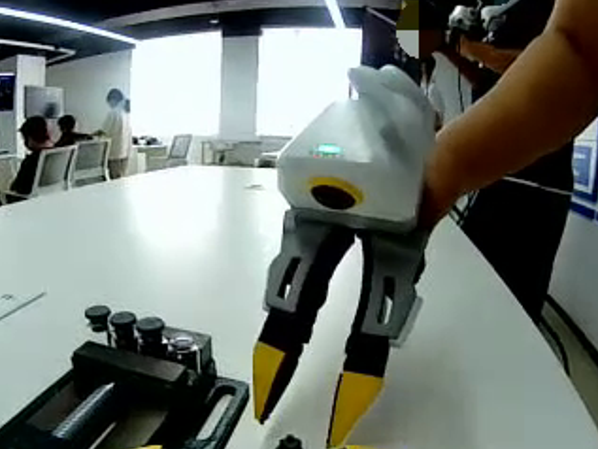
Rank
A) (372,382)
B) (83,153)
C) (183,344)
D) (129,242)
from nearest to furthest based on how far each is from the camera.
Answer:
(372,382) → (183,344) → (129,242) → (83,153)

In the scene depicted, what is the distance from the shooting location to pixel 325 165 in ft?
0.61

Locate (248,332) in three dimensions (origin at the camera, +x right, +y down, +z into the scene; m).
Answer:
(-0.047, 0.101, 0.358)

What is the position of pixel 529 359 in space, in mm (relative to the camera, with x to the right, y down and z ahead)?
(232, 126, 330)

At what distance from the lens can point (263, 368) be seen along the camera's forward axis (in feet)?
0.73

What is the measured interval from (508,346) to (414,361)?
0.387 ft

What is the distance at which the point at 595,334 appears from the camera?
1.75 meters

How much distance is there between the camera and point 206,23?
5.61 meters

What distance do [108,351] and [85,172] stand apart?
3.44 meters

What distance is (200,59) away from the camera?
5.76 metres

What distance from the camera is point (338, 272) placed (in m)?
0.54

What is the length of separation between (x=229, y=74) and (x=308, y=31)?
136.4 cm

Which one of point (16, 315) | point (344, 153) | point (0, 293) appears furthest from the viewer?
point (0, 293)

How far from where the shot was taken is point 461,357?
1.097ft

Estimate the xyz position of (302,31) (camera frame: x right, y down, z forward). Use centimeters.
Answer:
(10.2, -285.3, 535.7)

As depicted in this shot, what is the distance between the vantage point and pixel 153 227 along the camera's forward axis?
72.8 centimetres

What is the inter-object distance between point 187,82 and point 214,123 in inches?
33.44

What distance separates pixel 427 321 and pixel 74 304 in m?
0.39

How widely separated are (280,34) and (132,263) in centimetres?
568.8

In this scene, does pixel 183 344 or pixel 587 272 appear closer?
pixel 183 344

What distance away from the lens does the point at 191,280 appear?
478mm

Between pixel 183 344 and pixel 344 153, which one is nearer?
pixel 344 153

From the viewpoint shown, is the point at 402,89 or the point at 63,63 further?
the point at 63,63
